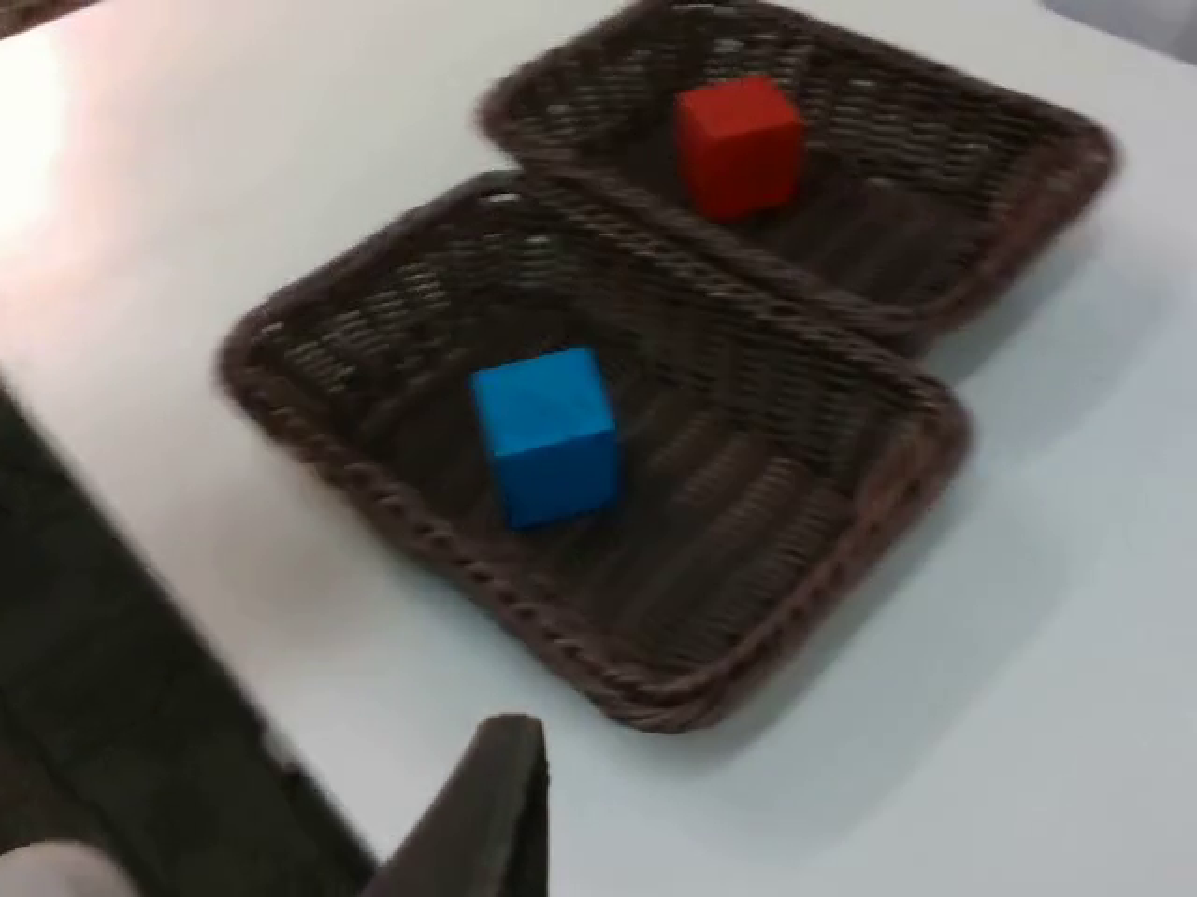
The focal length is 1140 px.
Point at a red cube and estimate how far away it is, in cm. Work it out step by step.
Pixel: (739, 142)
Endpoints: (727, 82), (755, 212)
Apparent size = √((755 − 727)² + (212 − 82)²) = 133 px
True size ≈ 6.8 cm
Depth = focal length × true size / apparent size = 1140 × 6.8 / 133 = 58.3 cm
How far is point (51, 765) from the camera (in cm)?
129.3
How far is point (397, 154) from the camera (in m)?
0.698
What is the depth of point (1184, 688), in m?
0.429
